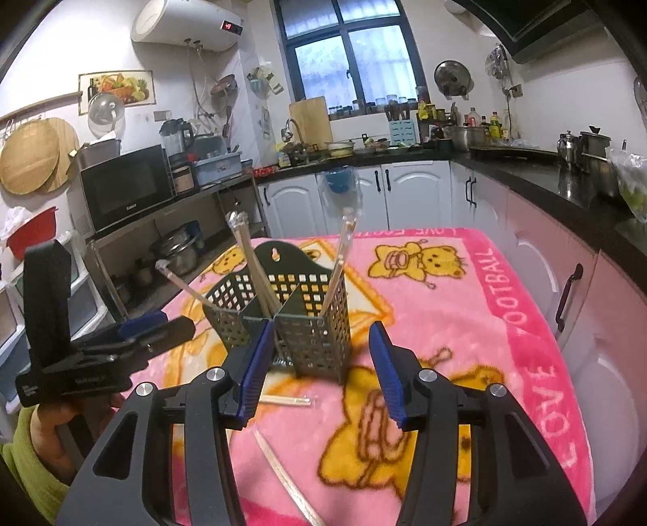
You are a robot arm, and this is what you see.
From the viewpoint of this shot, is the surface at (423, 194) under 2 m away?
yes
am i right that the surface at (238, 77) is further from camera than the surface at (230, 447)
yes
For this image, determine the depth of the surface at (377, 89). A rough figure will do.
Close to 1.6 m.
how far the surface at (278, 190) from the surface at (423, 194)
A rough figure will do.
Close to 0.9 m.
